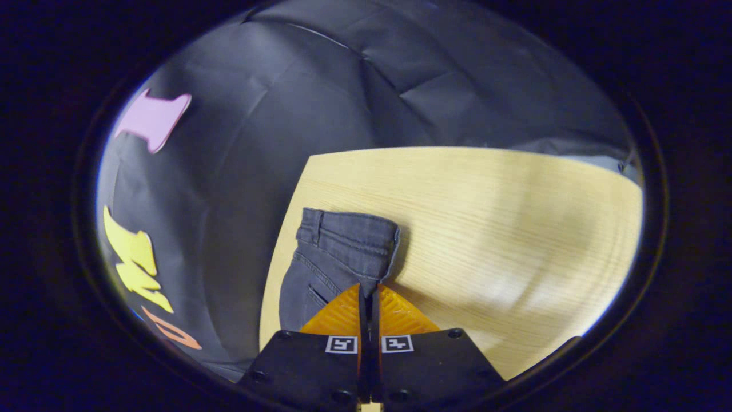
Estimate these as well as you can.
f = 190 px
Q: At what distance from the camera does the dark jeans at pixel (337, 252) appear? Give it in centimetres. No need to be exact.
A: 17 cm.
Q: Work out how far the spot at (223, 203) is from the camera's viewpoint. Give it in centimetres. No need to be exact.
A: 30 cm.
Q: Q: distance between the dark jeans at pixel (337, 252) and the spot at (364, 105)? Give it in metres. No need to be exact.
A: 0.44 m.
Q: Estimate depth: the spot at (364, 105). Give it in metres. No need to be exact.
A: 0.41 m.
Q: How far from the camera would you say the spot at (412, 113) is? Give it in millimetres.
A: 571 mm.
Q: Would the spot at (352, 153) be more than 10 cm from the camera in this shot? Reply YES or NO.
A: YES.
